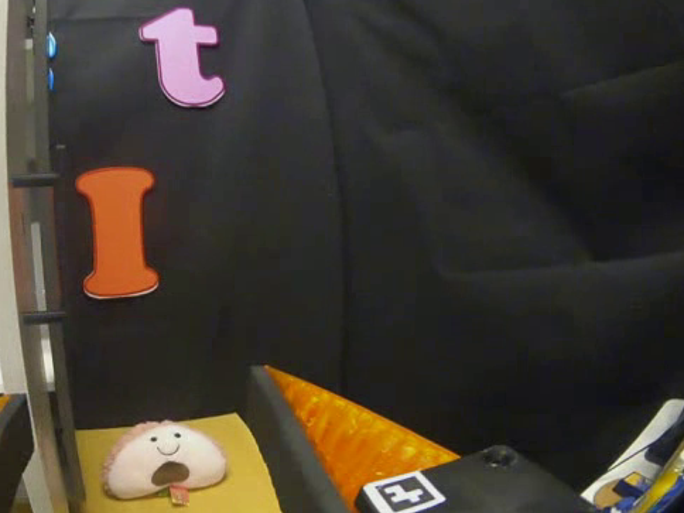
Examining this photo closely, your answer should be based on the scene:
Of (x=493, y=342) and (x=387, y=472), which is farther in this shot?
(x=493, y=342)

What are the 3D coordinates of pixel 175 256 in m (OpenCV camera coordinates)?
(-0.353, 0.002, 0.920)

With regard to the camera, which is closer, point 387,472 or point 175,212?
point 387,472

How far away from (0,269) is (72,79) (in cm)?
81.4

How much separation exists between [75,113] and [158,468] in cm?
81.2

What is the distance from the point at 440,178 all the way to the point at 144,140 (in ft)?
2.06

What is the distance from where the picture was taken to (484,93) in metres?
0.81

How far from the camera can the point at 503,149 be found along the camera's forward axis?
0.80m

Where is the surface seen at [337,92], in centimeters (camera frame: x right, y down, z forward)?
(1.2, -42.9, 102.5)

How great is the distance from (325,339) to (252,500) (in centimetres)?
46.5

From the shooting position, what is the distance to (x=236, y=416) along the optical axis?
1012 mm

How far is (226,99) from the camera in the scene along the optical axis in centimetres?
95.1

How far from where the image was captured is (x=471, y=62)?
810 mm

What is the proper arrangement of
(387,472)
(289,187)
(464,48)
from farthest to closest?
(289,187) → (464,48) → (387,472)

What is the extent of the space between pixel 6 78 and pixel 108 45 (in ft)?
2.63

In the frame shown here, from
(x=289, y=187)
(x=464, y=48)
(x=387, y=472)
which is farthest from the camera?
(x=289, y=187)

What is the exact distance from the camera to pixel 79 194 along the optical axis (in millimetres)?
795

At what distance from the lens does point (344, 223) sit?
105.2cm

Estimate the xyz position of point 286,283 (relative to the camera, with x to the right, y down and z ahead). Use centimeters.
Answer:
(-12.3, 6.6, 100.5)

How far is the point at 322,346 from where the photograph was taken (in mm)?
1051

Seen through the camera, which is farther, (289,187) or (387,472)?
(289,187)

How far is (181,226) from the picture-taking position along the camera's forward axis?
922 mm

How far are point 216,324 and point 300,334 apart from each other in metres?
0.19
